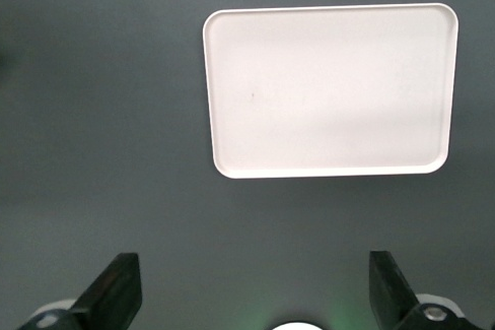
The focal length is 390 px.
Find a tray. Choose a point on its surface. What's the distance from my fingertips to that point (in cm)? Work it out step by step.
Where the fingertips would meet: at (251, 253), depth ≈ 16.3 cm
Tray: at (329, 90), depth ≈ 58.1 cm
Forward = object depth - fingertip depth = 58.1 - 16.3 = 41.8 cm
Right of the fingertips ≈ 8.3 cm
Down from the fingertips ≈ -10.6 cm
Distance = √(forward² + right² + down²) = √(41.8² + 8.3² + (-10.6)²) = 43.9 cm
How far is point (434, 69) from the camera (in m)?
0.567
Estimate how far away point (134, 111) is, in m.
0.589
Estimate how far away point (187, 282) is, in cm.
67.2
